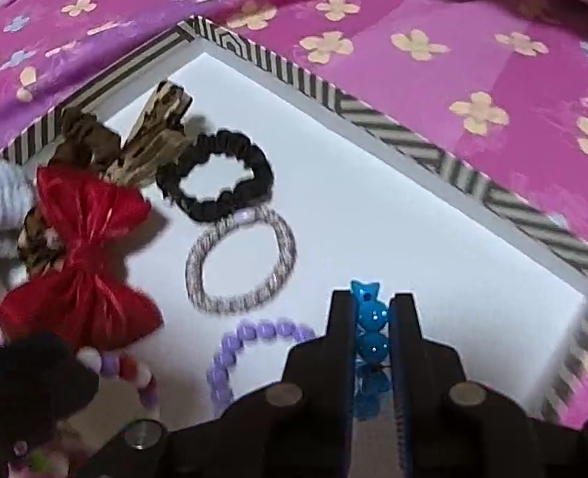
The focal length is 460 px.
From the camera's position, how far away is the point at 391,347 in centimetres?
10.8

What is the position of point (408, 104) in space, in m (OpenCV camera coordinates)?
(0.077, -0.091, 0.291)

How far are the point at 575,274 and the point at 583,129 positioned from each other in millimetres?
133

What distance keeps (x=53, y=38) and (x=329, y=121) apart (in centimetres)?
32.3

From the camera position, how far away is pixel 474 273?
222mm

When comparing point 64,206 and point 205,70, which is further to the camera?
point 205,70

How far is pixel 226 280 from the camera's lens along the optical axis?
236mm

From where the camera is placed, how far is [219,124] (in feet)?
0.963

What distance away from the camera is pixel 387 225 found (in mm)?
242

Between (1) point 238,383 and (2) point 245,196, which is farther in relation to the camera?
(2) point 245,196

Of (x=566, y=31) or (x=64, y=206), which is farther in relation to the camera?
(x=566, y=31)

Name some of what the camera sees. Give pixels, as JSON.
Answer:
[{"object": "blue bead bracelet", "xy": [370, 326]}, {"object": "leopard-print ties", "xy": [147, 133]}]

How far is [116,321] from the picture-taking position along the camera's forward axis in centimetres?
21.5

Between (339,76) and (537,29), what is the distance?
0.195 metres

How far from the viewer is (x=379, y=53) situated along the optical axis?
1.049 feet

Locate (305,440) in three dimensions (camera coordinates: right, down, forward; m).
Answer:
(0.001, 0.035, 0.074)

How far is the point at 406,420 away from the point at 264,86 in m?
0.270

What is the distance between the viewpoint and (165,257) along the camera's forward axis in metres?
0.246
